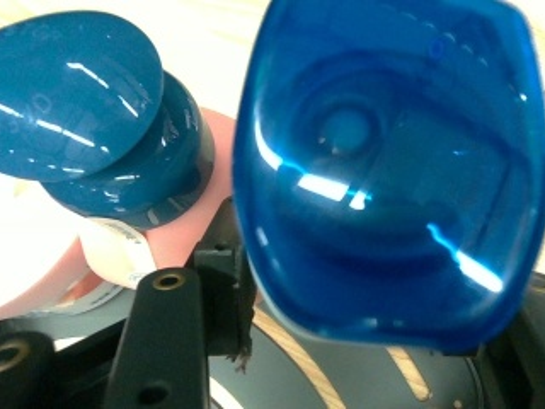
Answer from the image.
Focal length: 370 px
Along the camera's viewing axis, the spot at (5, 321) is 19.8 cm out.
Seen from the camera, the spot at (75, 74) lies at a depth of 6.3 cm.
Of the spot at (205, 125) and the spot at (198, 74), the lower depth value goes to the spot at (205, 125).
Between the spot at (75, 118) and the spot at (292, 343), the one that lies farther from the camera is the spot at (292, 343).
